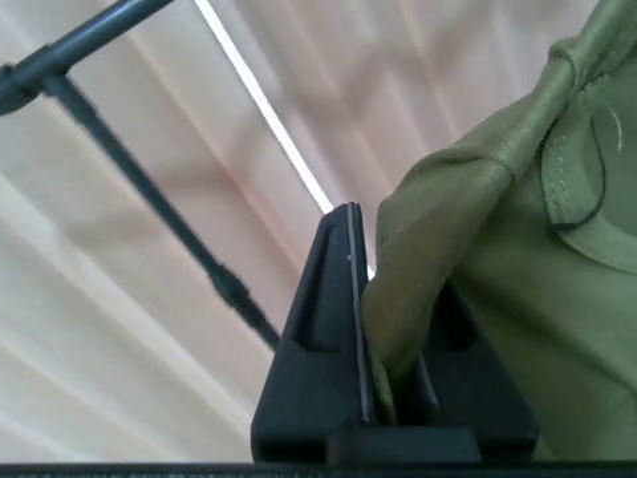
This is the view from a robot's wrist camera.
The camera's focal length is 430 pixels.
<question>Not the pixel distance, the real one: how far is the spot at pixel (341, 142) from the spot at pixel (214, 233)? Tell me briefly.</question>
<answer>Around 27.0 cm.</answer>
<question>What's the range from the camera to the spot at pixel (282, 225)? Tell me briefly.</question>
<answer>About 79.6 cm from the camera.</answer>
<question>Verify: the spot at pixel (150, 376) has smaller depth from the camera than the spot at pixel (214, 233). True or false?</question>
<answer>False.</answer>
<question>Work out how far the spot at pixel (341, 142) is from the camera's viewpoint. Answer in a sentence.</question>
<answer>The spot at pixel (341, 142) sits about 72.1 cm away.</answer>
